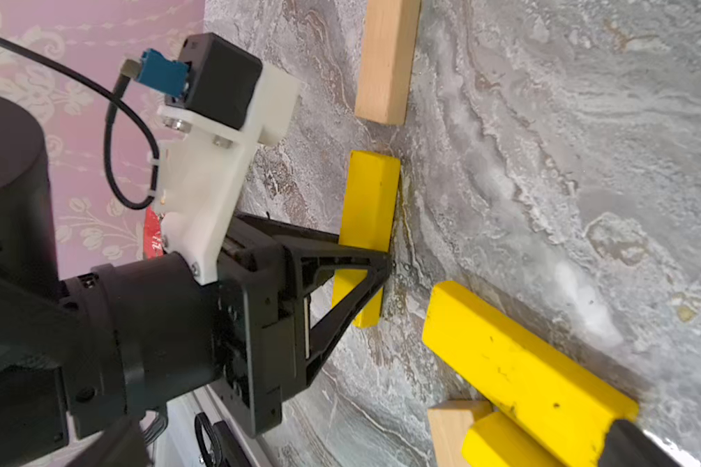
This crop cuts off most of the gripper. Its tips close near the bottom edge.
In this picture, how far from the camera is the held yellow block near <368, 204>? Answer in a sentence.
Relative to the camera, the held yellow block near <368, 204> sits at a depth of 26.2 centimeters.
To get the wooden block near <391, 30> straight ahead of the gripper, up or down in its camera view? Answer in a sentence.
In the wrist camera frame, the gripper points at the wooden block near <391, 30> by going up.
Exercise: find the lateral displacement from the fingertips to the wooden block near <391, 30>. Answer in a sentence.
The side-to-side move that centers the gripper on the wooden block near <391, 30> is 1.1 centimeters right.
pointing line of jaws within 2 centimeters of the held yellow block near <368, 204>
(Y/N)
N
What is the distance between the camera and the wooden block near <391, 30>? Answer in a sentence.
Judging by eye, the wooden block near <391, 30> is 24.7 centimeters from the camera.
